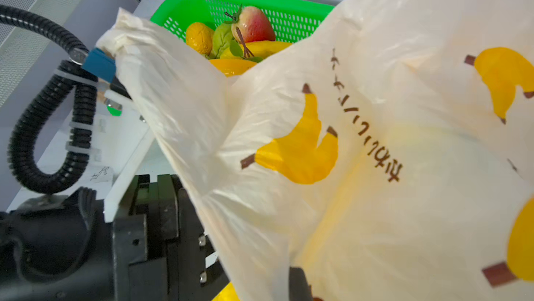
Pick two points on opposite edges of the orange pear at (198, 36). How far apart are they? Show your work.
Actual span ≈ 5.4 cm
Opposite edges: (187, 29), (212, 46)
Span in pixels = √((212 - 187)² + (46 - 29)²) = 30 px
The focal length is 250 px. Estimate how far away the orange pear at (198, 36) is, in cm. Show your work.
Depth = focal length · actual span / span in pixels = 250 · 5.4 / 30 = 45.0 cm
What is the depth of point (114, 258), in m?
0.108
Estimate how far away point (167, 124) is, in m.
0.124
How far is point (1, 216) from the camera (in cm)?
12.5
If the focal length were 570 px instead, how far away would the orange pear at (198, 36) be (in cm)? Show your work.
Depth = focal length · actual span / span in pixels = 570 · 5.4 / 30 = 102.6 cm
